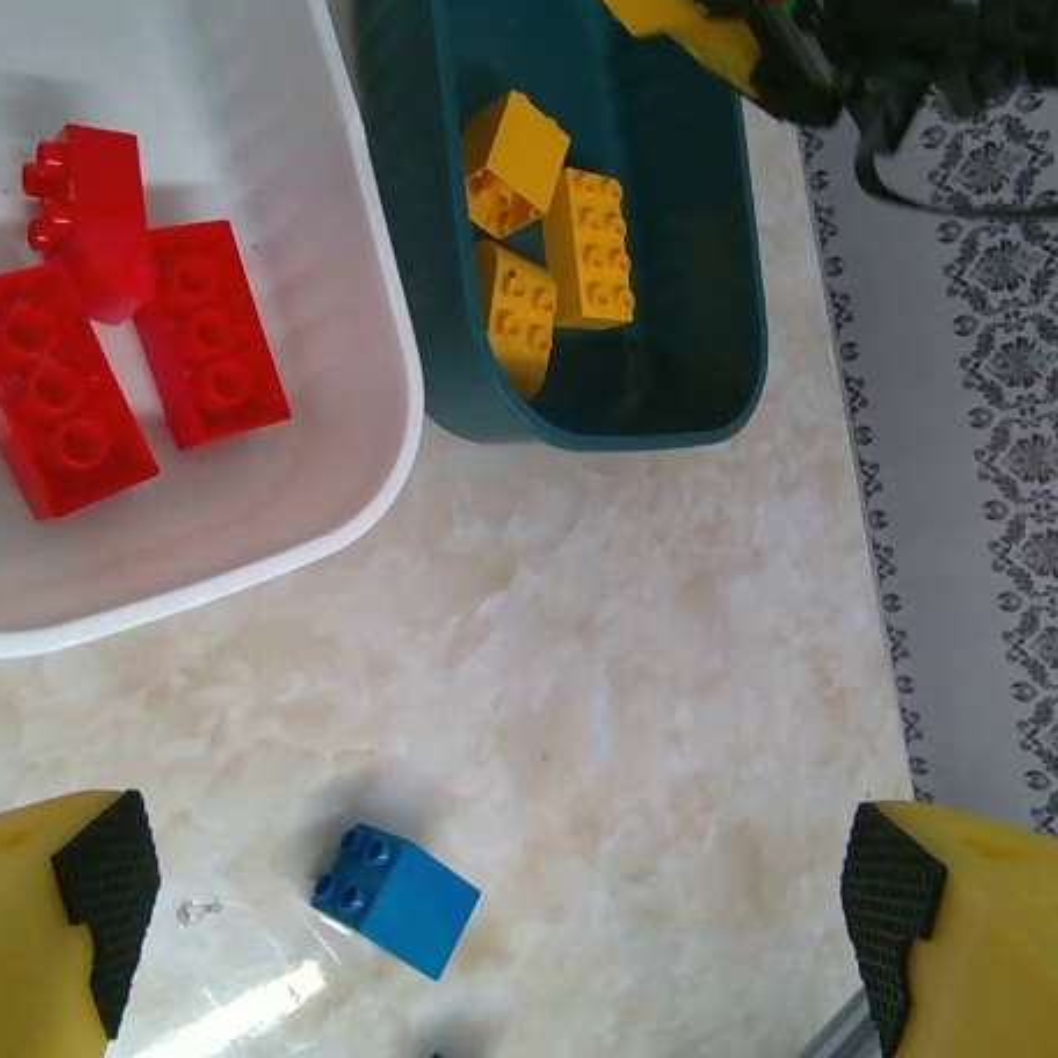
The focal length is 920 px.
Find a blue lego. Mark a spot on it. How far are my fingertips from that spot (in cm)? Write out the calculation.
Where the fingertips would meet: at (500, 842), depth ~ 9.4 cm
Blue lego: at (386, 889), depth ~ 28.9 cm
Ahead = object depth - fingertip depth = 28.9 - 9.4 = 19.5 cm
Right of the fingertips ~ -3.5 cm
Down from the fingertips ~ 8.7 cm
Straight-line distance = sqrt(ahead**2 + right**2 + down**2) = sqrt(19.5**2 + (-3.5)**2 + 8.7**2) = 21.6 cm
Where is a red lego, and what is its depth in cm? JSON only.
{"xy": [26, 349], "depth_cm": 24.0}
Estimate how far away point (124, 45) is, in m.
0.285
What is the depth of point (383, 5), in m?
0.316
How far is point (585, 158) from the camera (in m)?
0.418
